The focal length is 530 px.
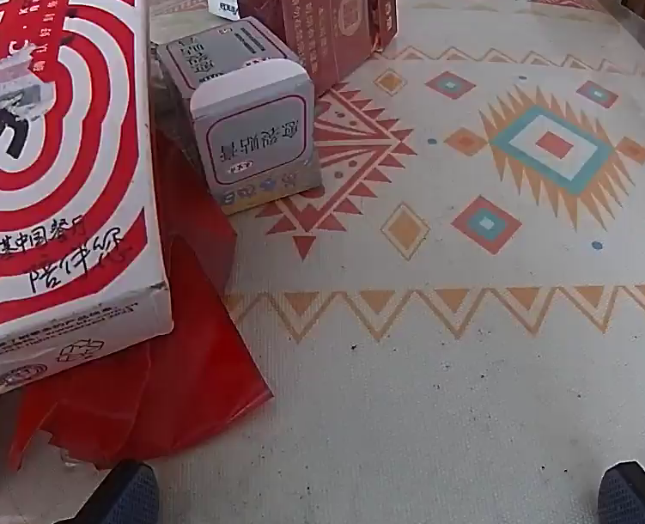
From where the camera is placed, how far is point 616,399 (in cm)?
11.8

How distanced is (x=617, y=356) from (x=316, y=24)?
0.530 feet

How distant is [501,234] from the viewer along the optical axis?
6.26 inches

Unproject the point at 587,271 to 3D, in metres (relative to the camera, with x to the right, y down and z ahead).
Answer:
(0.080, 0.002, 0.147)

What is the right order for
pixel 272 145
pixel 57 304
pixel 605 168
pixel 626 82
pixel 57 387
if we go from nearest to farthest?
pixel 57 304
pixel 57 387
pixel 272 145
pixel 605 168
pixel 626 82

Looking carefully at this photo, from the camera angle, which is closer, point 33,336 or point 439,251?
point 33,336

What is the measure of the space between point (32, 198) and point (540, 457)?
121mm

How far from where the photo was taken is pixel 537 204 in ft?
0.549

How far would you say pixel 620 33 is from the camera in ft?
0.881

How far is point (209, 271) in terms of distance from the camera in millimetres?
147

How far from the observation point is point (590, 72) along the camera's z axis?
23.1 cm

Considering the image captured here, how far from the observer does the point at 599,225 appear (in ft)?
0.522

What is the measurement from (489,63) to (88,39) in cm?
19.9

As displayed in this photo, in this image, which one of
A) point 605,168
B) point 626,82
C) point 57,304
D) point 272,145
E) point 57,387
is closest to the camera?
point 57,304

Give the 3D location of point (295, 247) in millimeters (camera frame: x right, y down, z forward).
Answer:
(-8, -4, 162)

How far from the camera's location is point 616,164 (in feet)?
0.593

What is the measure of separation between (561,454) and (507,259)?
0.062 m

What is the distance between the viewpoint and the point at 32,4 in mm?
93

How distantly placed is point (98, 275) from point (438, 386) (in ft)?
0.276

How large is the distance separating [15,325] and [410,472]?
0.088 metres

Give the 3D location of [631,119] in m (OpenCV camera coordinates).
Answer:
(0.136, -0.068, 0.202)

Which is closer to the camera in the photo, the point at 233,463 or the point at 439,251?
the point at 233,463

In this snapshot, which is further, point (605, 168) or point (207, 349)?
point (605, 168)
